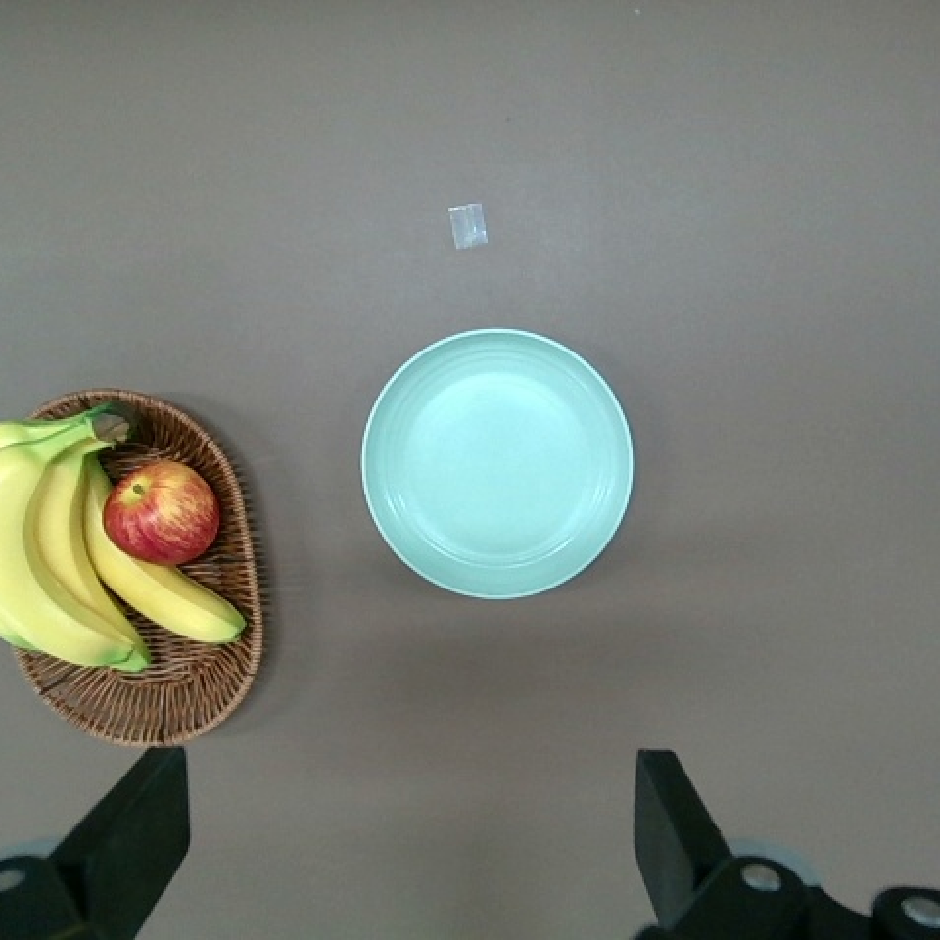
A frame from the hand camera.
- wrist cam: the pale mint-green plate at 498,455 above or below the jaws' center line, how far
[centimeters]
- Go 4.4 cm up.
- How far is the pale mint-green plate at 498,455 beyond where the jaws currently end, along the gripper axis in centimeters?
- About 41.1 cm along the axis.
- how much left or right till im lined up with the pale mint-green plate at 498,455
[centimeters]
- 3.6 cm right or so.
